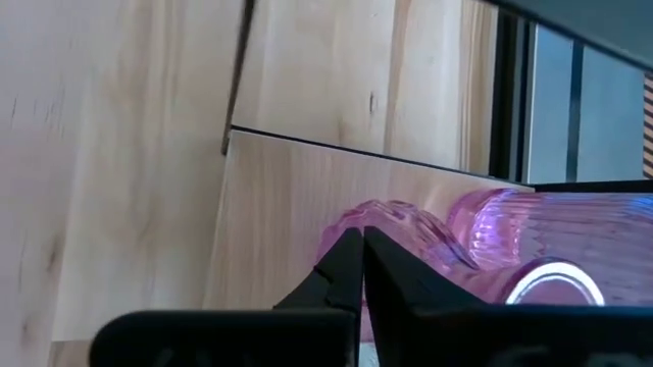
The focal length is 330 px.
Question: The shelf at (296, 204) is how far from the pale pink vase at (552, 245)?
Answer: 12.7 centimetres

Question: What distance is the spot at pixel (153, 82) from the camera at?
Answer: 18.5 centimetres

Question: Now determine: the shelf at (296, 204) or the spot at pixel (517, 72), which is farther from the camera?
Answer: The spot at pixel (517, 72)

